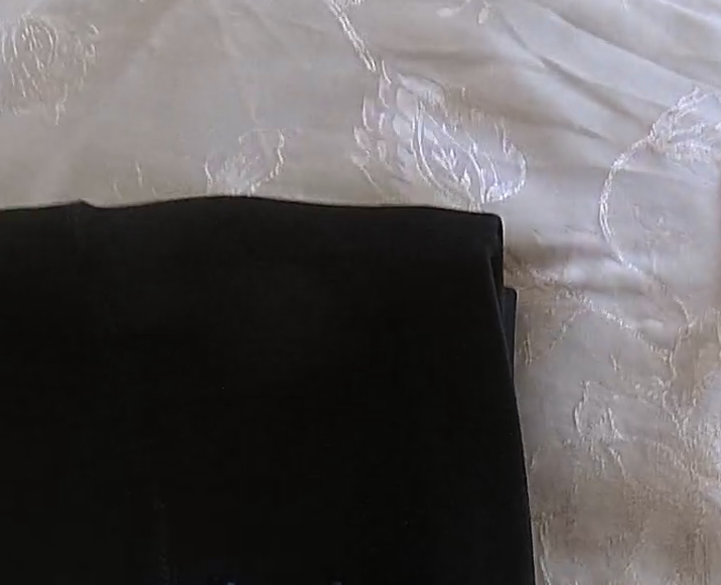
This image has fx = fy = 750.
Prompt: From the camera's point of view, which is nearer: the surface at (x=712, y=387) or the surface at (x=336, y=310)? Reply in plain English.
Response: The surface at (x=336, y=310) sits closer.

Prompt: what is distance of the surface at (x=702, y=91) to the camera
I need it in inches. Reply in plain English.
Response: 9.8 inches.

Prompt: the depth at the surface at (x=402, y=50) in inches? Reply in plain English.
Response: 10.1 inches or so.

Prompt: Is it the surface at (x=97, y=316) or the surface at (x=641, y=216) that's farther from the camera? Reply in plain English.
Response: The surface at (x=641, y=216) sits farther back.

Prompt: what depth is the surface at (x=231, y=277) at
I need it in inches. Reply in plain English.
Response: It's roughly 6.6 inches from the lens.

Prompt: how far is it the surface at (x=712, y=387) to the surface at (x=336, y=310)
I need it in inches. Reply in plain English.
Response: Approximately 4.3 inches.

